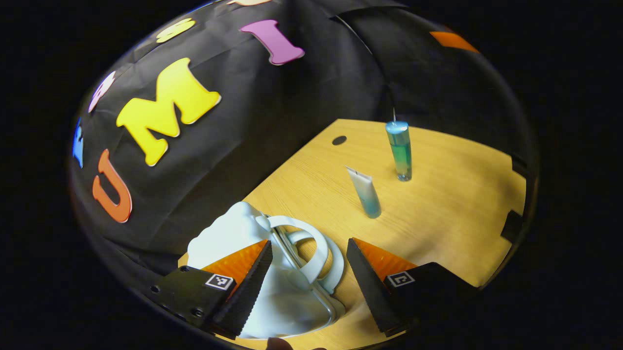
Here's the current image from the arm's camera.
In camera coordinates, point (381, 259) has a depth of 9.3cm.
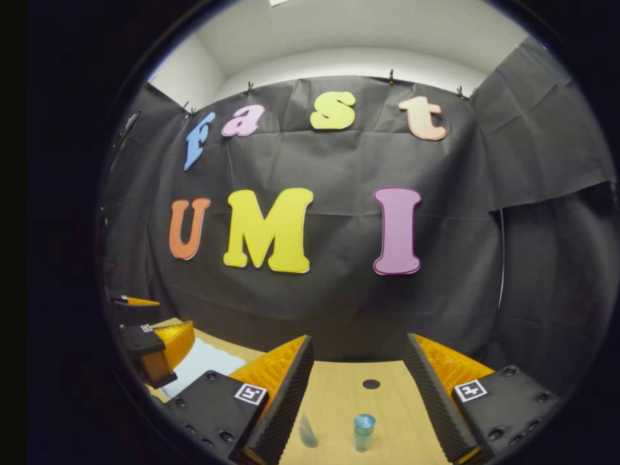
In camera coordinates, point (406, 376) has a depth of 58.7cm.
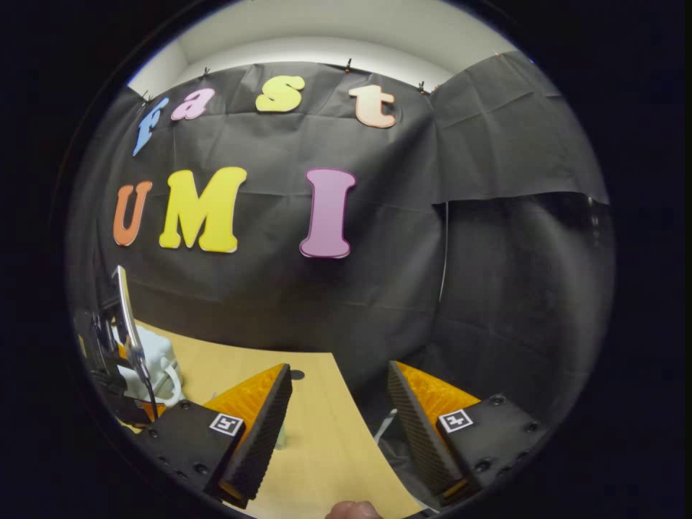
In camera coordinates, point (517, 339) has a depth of 56.5cm.
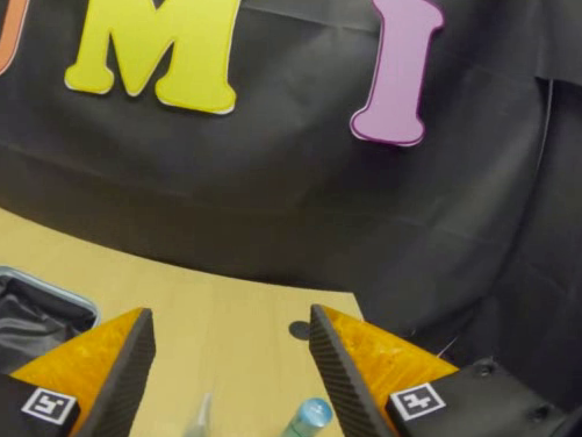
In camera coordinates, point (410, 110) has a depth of 69.9cm.
